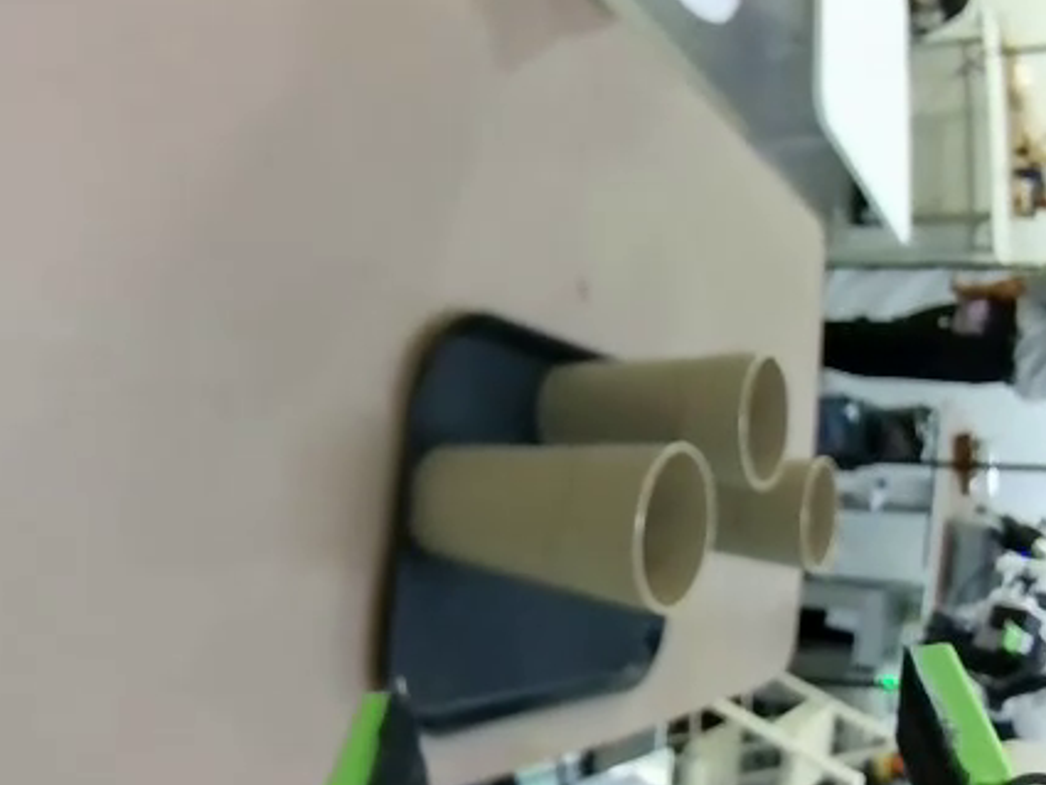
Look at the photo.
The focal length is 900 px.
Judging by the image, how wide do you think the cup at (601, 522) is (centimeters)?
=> 7.4 cm.
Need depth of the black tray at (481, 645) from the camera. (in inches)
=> 22.4 in.
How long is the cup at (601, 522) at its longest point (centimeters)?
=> 17.1 cm.
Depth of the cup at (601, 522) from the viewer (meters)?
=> 0.436 m.
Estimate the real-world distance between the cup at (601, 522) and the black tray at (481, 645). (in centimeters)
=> 18.9 cm.
